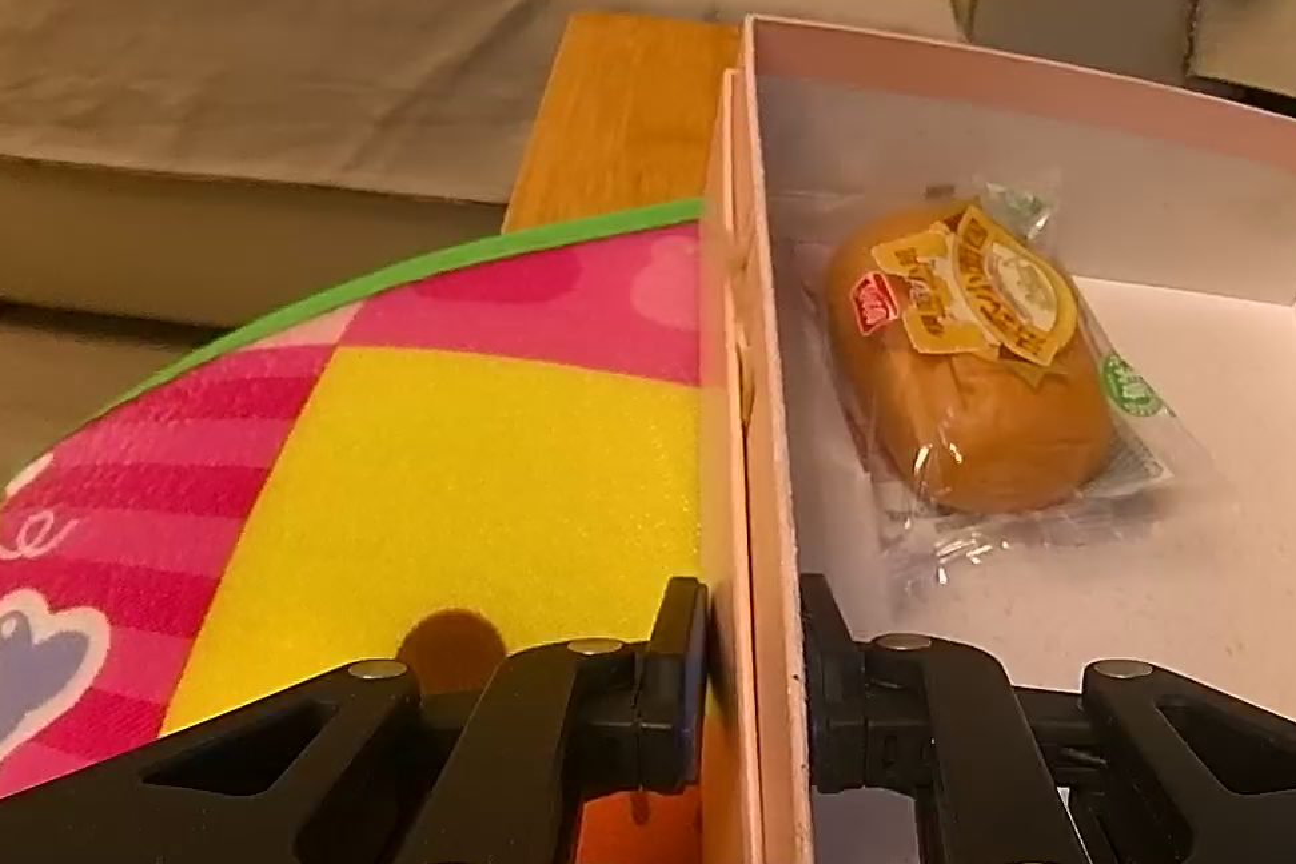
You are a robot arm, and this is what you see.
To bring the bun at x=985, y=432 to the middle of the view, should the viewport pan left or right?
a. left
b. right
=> b.
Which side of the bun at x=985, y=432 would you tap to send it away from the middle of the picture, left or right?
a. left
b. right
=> a.
